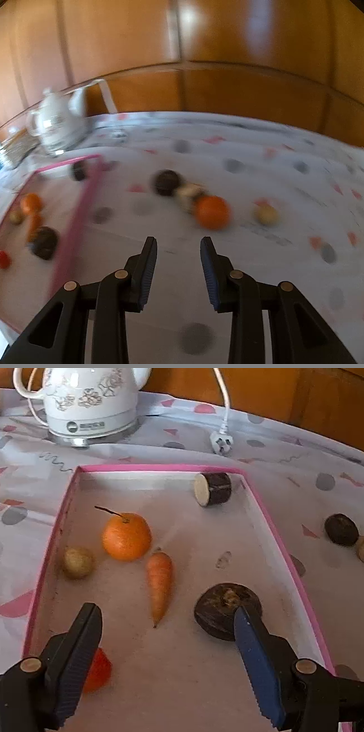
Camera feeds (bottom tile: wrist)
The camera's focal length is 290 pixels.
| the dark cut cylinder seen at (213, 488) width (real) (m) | 0.04 |
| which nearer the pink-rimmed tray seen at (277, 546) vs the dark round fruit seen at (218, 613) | dark round fruit |
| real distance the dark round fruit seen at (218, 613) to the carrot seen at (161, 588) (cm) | 5 |
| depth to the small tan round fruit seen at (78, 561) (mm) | 208 |
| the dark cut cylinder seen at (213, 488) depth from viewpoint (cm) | 28 |
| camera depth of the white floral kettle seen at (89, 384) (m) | 0.34 |
